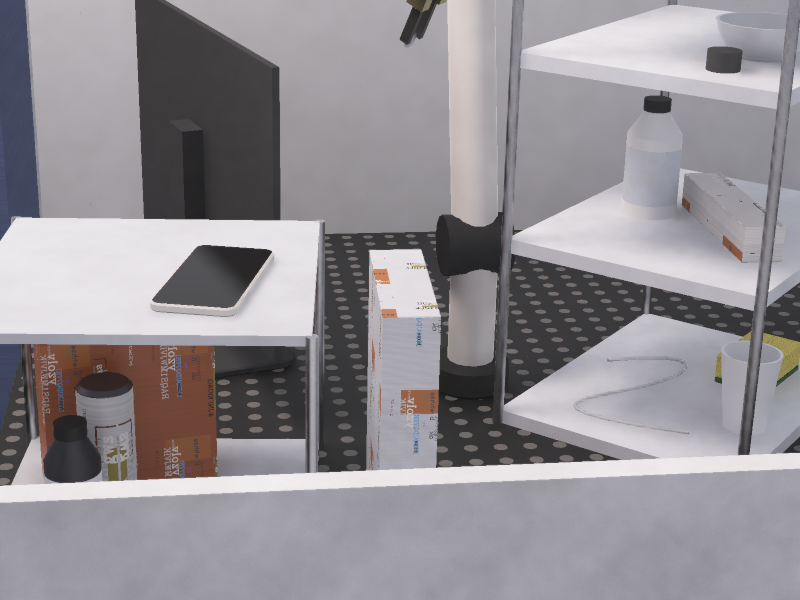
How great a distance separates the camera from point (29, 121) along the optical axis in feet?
9.50

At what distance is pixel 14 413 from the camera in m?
1.67

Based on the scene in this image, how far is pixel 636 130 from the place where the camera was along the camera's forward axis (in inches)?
65.00

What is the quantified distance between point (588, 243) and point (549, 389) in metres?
0.21

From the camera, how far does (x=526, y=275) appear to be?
2125 millimetres

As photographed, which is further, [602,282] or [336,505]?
[602,282]

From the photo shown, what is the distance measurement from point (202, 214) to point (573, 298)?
21.60 inches

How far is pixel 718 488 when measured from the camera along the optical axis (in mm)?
886

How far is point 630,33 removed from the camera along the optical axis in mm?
1632

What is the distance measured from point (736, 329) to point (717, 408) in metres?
0.29

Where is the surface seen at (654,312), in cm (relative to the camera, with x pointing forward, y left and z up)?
(200.0, -33.9, -1.7)

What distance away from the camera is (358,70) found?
2.19m

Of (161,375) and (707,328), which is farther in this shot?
(707,328)

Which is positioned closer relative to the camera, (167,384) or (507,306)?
(167,384)

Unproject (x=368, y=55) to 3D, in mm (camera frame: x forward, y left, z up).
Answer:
(2189, 46, 357)

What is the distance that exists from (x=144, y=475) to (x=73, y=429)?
163mm

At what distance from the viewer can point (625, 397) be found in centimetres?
170.6

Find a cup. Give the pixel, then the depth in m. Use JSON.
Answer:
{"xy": [737, 380], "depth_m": 1.596}
